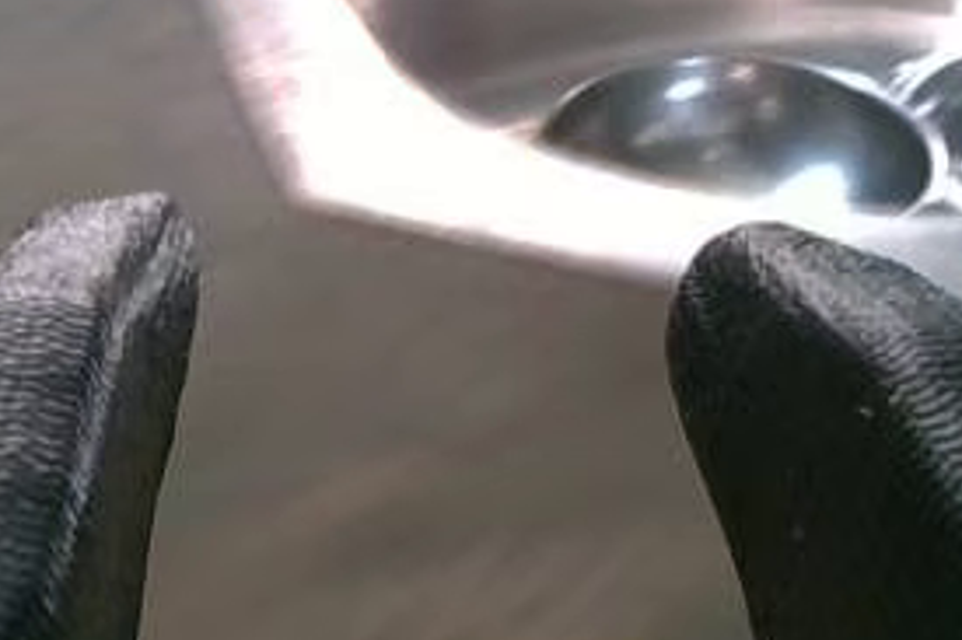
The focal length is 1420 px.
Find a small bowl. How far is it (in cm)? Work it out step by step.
Location: (774, 131)
Endpoints: (577, 91), (936, 166)
Span in the image = √((936 - 577)² + (166 - 91)²) = 367 px
Actual span ≈ 14.2 cm
Depth = focal length · actual span / span in the image = 1420 · 14.2 / 367 = 54.9 cm
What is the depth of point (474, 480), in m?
0.168
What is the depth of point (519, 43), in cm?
65.9
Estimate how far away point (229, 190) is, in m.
0.237
